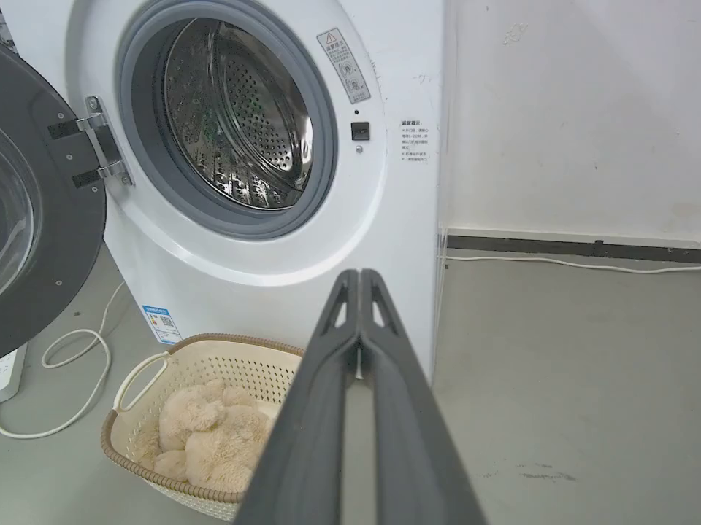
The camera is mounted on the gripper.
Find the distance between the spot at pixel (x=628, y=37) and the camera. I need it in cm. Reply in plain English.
The spot at pixel (x=628, y=37) sits 70.1 centimeters from the camera.
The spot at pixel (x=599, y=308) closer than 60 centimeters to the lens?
no
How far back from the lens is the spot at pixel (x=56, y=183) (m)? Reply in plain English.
From the lens, the spot at pixel (x=56, y=183) is about 0.502 meters away.
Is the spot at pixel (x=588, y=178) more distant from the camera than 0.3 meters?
yes
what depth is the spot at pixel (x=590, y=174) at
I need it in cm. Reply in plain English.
Looking through the camera, the spot at pixel (x=590, y=174) is about 86.4 centimeters away.
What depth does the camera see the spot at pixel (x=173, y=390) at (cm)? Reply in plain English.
In camera coordinates, the spot at pixel (x=173, y=390) has a depth of 61.8 centimeters.
